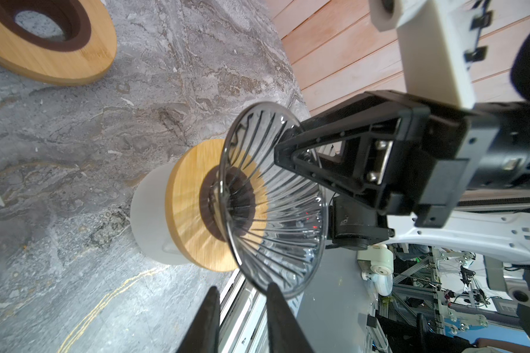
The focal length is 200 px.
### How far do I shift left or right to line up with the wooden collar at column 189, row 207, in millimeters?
Close to 35 mm left.

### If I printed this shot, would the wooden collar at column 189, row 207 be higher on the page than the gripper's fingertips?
Yes.

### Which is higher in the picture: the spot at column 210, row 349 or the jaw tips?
The jaw tips are higher in the picture.

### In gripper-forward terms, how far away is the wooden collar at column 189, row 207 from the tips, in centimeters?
5.3 cm forward.

